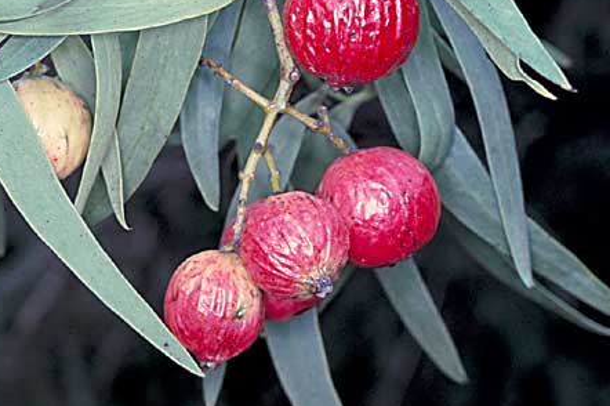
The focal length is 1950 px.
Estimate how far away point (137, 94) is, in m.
0.355
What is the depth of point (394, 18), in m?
0.336
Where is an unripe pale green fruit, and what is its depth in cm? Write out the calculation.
Pixel: (57, 120)
Opposite edges: (35, 78), (79, 166)
Apparent size = sqrt((79 - 35)^2 + (166 - 78)^2) = 98 px
Real size: about 1.8 cm
Depth = focal length * real size / apparent size = 1950 * 1.8 / 98 = 35.8 cm
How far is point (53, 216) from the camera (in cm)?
33.9
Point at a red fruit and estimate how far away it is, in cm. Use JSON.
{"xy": [351, 14], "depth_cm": 33.4}
